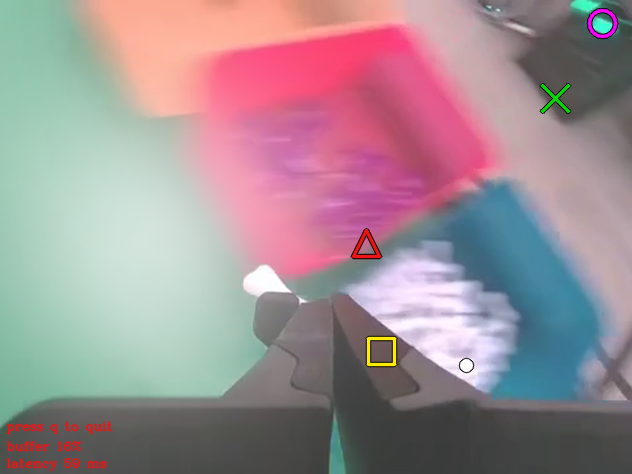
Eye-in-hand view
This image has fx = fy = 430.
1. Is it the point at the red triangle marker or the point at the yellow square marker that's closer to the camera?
The point at the yellow square marker
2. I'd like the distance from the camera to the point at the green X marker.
233.7 centimetres
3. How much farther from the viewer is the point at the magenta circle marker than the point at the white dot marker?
179.8 centimetres
